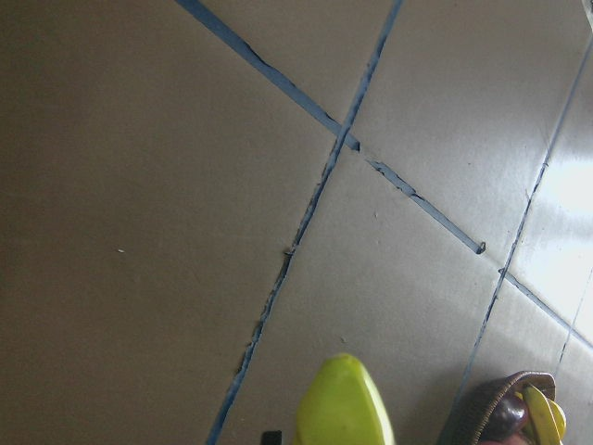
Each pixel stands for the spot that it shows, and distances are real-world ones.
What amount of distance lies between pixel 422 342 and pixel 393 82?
0.999 ft

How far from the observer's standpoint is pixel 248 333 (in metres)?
0.344

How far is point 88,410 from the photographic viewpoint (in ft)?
0.896

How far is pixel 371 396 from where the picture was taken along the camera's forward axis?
14.0 cm

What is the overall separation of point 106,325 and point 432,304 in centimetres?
37.5

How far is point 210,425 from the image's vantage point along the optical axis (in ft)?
1.109

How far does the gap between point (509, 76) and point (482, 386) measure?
443mm

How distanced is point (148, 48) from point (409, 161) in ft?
0.891

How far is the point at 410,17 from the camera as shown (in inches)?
15.48

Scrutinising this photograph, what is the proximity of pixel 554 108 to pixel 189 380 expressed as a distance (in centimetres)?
62.1

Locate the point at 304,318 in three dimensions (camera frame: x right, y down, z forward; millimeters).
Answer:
(7, 83, 381)

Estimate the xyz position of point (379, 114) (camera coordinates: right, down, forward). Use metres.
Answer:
(0.075, -0.100, 0.392)

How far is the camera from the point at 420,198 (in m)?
0.457

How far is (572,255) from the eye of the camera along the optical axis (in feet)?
2.625

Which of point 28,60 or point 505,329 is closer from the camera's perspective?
point 28,60

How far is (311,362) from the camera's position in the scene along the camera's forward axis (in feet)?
1.307

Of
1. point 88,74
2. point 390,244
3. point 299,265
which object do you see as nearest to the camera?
point 88,74

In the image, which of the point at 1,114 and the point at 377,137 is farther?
the point at 377,137

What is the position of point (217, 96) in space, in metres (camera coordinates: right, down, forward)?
(-0.053, -0.085, 0.288)

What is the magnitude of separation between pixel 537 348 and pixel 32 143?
84.0 centimetres

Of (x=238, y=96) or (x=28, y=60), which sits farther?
(x=238, y=96)

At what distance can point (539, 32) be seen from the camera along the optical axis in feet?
1.820

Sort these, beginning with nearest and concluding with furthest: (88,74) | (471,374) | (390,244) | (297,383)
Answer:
(88,74), (297,383), (390,244), (471,374)
